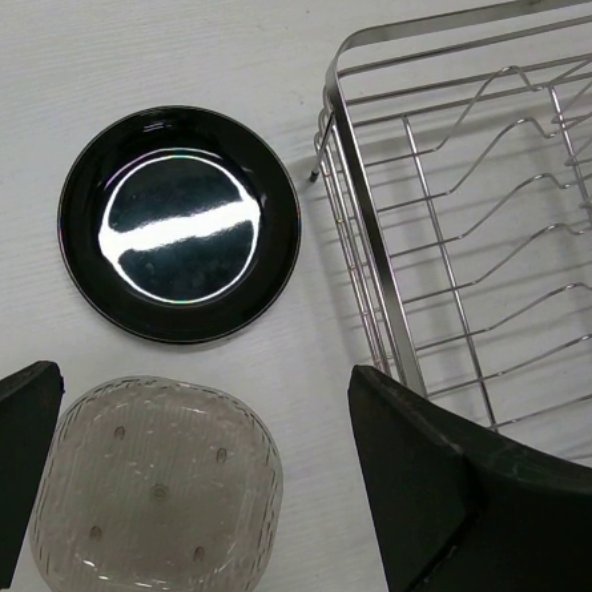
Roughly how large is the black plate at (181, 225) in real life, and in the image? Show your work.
Actual size ≈ 15.0 cm
Opposite edges: (59, 224), (299, 224)
Size in the image = 299 - 59 = 240 px
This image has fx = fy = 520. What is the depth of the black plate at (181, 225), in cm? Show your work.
Depth = focal length × actual size / size in the image = 520 × 15.0 / 240 = 32.5 cm
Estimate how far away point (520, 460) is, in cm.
7.9
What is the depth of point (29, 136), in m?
0.336
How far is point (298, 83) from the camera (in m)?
0.358
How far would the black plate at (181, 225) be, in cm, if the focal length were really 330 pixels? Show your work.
Depth = focal length × actual size / size in the image = 330 × 15.0 / 240 = 20.6 cm
